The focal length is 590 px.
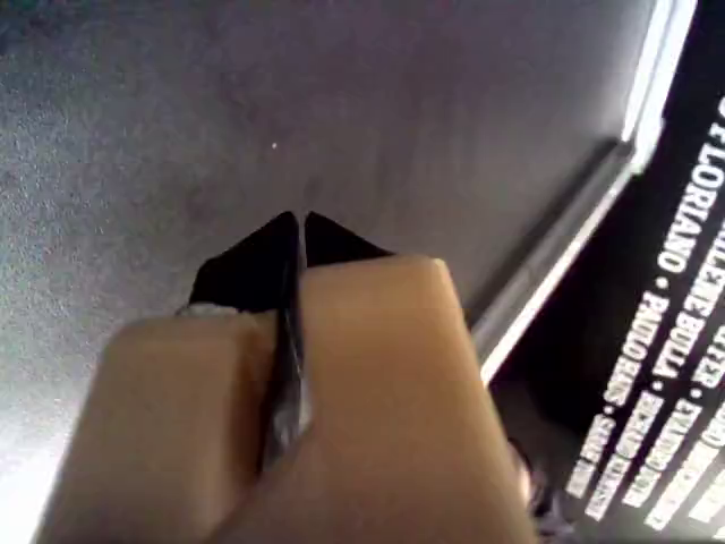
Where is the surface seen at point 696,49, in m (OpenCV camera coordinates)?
(0.292, -0.220, 0.516)

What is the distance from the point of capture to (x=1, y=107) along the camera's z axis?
16.6cm

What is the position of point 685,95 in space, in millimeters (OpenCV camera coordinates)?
(300, -190, 549)

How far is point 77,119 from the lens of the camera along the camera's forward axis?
183 mm

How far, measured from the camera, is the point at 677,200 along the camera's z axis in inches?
24.32

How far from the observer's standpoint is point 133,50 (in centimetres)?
18.9

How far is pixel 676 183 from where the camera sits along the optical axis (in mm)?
608

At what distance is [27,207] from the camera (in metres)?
0.185

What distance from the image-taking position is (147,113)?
7.82 inches

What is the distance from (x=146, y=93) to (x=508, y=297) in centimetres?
34.9

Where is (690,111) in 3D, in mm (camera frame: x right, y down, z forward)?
(307, -177, 555)

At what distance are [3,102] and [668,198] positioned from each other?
627 mm

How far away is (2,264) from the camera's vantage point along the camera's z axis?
0.188 metres

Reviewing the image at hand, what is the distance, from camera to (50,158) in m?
0.183
